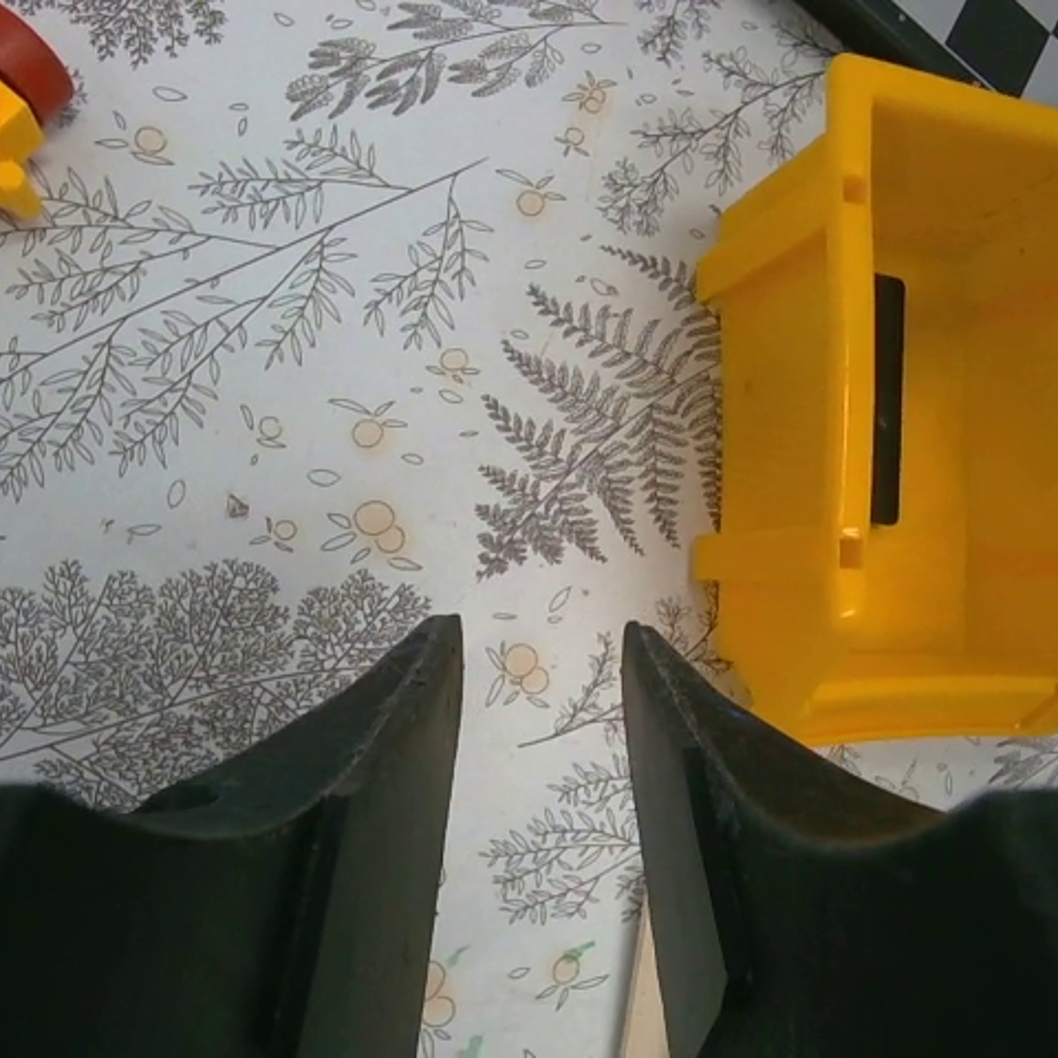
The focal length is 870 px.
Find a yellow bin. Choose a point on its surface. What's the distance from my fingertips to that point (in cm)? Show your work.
Where the fingertips would meet: at (539, 641), depth ≈ 14.9 cm
Yellow bin: at (1034, 571), depth ≈ 27.0 cm
Ahead = object depth − fingertip depth = 27.0 − 14.9 = 12.1 cm
Right of the fingertips ≈ 15.5 cm
Down from the fingertips ≈ -0.7 cm
Distance = √(ahead² + right² + down²) = √(12.1² + 15.5² + (-0.7)²) = 19.7 cm
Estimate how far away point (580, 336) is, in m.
0.27
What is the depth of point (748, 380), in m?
0.25
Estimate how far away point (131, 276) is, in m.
0.23
